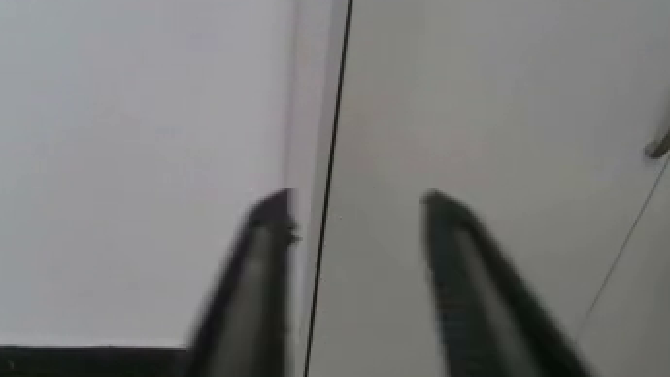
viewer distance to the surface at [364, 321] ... 18.2 inches
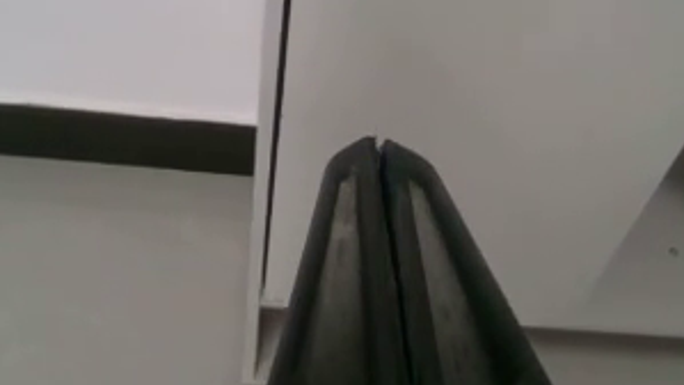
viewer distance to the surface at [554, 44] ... 13.2 inches
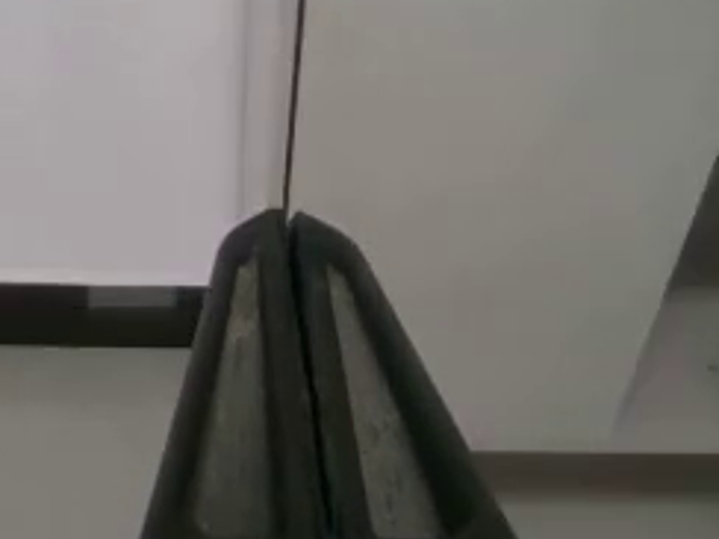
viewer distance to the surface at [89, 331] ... 29.6 inches
